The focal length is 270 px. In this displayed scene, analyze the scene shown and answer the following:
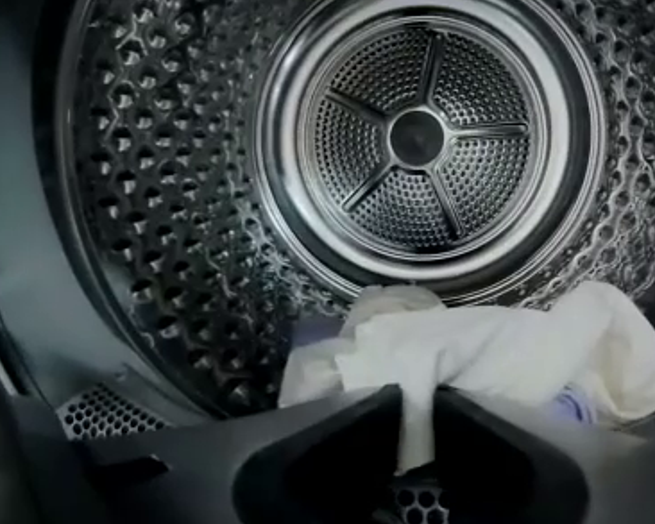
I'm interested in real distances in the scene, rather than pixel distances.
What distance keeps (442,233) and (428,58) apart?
29.9cm

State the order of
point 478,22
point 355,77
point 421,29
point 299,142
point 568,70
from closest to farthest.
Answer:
point 568,70 → point 478,22 → point 421,29 → point 355,77 → point 299,142

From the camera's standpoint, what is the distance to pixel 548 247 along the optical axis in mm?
336

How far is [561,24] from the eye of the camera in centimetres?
20.3

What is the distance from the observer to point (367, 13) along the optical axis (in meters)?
0.352

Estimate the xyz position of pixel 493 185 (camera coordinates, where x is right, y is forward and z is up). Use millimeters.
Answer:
(264, 375, 129)

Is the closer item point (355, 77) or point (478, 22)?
point (478, 22)

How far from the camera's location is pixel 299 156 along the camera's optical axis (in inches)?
19.65

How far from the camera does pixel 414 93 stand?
0.381 m

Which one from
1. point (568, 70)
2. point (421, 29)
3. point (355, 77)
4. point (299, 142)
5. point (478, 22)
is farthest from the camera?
point (299, 142)

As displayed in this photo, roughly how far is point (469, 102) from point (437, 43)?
112mm

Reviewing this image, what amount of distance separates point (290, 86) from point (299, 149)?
0.114m

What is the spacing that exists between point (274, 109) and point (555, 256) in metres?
0.550

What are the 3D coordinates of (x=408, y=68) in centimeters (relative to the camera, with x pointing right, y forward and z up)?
(11.2, 36.9, 31.7)

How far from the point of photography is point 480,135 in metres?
0.357

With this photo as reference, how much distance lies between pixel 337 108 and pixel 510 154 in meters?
0.310

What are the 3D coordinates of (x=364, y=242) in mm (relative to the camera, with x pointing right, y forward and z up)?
(66, 499, 36)

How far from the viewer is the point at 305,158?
0.498 meters

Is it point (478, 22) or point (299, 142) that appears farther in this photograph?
point (299, 142)

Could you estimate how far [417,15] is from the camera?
1.055 ft

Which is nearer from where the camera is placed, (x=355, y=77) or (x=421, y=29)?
(x=421, y=29)

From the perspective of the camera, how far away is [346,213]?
501 millimetres

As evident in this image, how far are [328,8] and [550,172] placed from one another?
1.527 feet
